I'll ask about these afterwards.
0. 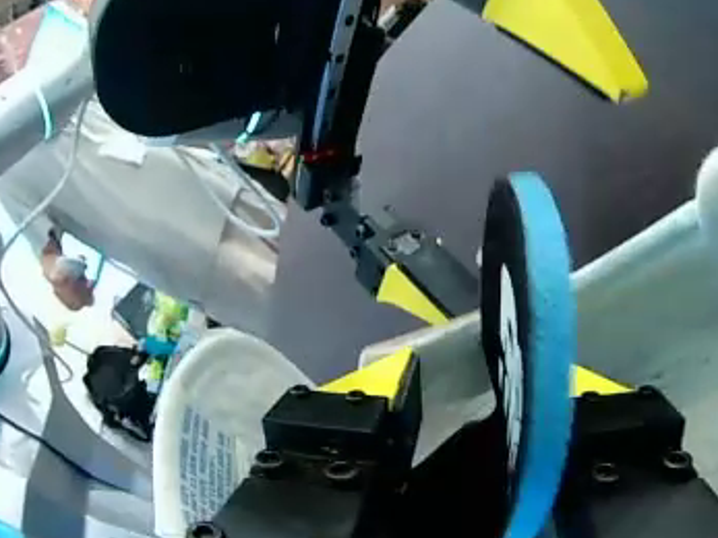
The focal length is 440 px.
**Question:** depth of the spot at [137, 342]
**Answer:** About 2.033 metres from the camera.

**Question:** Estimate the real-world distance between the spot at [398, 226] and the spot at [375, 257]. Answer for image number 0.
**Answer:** It comes to 0.017 metres.

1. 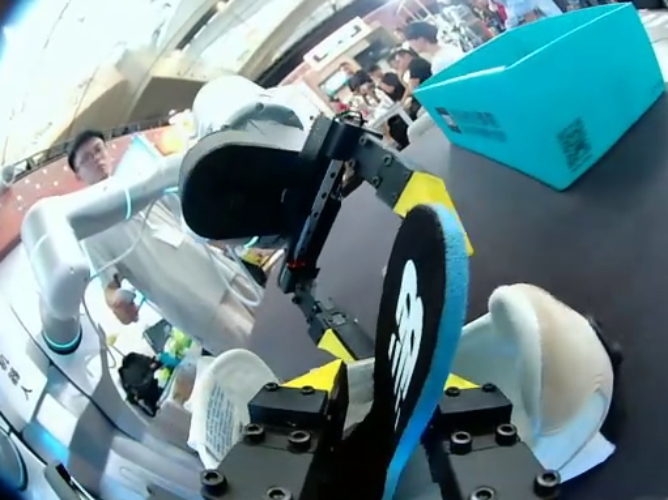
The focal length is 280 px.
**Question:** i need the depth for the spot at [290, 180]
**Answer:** 0.176 metres.

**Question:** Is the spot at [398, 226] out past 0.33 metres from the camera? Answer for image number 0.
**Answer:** No

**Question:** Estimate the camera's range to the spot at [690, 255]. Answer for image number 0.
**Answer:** Approximately 0.079 metres.

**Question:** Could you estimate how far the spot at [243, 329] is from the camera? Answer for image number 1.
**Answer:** The camera is 0.974 metres from the spot at [243, 329].

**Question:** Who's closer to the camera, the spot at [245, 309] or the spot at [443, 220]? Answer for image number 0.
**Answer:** The spot at [443, 220] is nearer.

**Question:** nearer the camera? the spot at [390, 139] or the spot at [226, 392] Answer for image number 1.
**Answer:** Going with the spot at [226, 392].

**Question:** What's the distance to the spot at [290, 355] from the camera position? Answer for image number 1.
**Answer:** Around 0.421 metres.

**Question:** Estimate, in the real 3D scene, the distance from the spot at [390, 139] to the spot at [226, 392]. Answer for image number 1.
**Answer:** They're about 2.743 metres apart.

